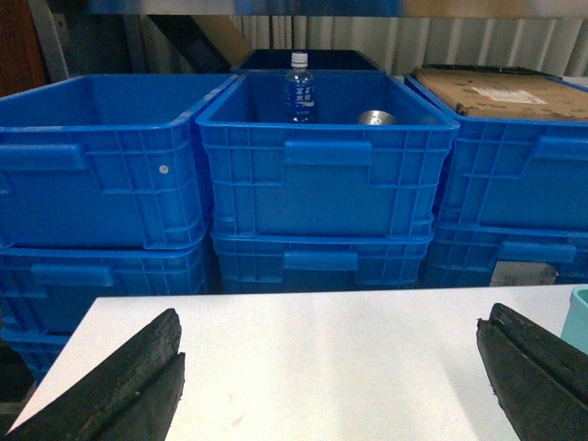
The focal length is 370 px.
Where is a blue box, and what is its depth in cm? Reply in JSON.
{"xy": [335, 176], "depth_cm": 46.2}
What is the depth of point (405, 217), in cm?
49.7
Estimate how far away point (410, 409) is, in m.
0.348
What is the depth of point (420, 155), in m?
0.451
